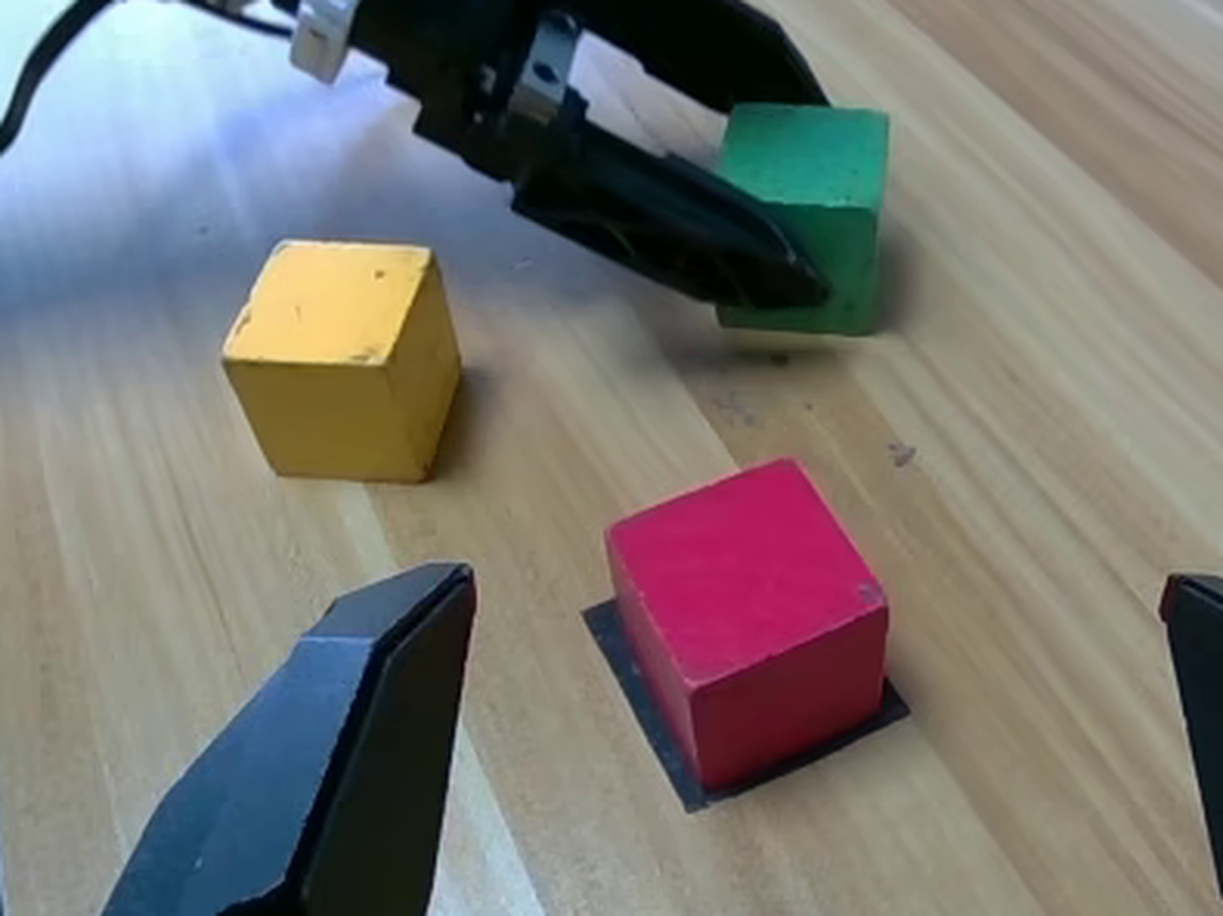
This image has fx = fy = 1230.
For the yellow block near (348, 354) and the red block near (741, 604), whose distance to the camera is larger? The yellow block lies farther out.
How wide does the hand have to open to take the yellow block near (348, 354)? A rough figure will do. Around 6 centimeters, I'd say.
